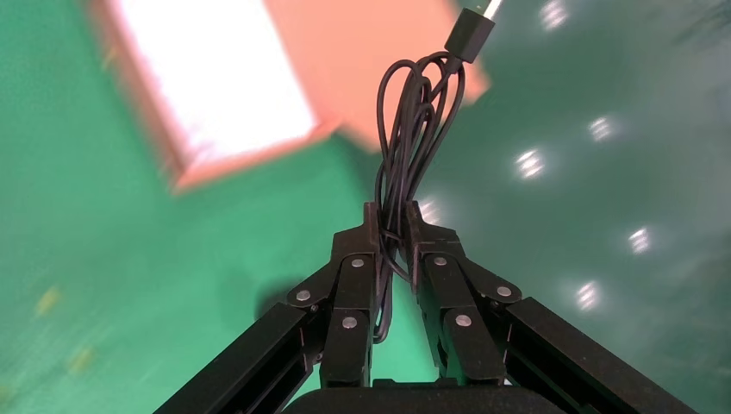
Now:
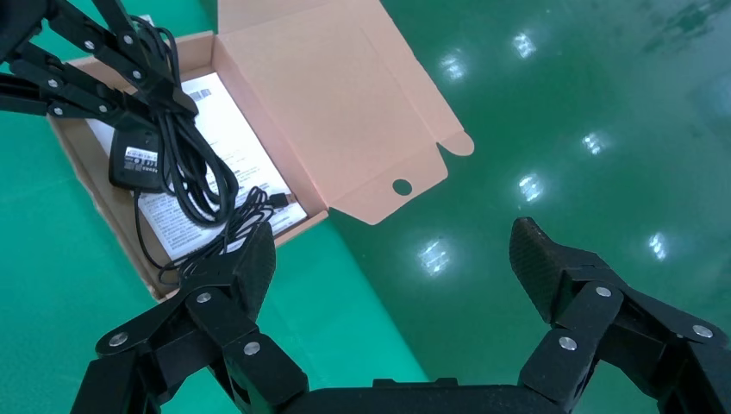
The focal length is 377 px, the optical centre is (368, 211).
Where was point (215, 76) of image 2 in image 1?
out of view
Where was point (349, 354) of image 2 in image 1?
hidden
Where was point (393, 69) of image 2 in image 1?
out of view
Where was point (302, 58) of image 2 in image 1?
out of view
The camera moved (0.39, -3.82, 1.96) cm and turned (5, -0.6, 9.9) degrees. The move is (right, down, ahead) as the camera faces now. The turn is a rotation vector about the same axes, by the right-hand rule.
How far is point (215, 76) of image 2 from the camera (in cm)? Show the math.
In image 1: out of view, so can't triangulate
Depth ≈ 44.6 cm
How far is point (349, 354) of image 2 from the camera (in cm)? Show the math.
In image 1: hidden, so can't triangulate
Depth ≈ 42.0 cm
